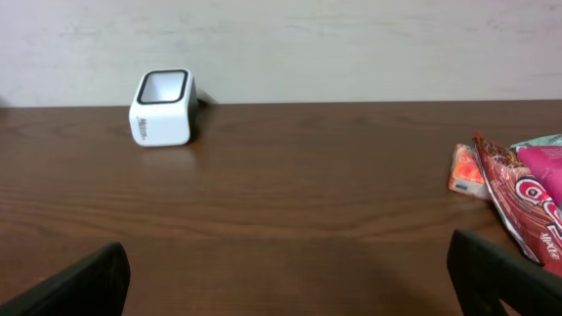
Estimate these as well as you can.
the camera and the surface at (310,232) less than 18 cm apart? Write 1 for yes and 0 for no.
0

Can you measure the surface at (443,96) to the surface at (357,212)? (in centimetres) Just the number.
36.8

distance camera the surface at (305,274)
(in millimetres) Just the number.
290

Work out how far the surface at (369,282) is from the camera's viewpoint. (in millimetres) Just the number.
280

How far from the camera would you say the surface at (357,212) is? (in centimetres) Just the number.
35.5

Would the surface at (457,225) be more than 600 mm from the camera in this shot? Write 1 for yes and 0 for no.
0

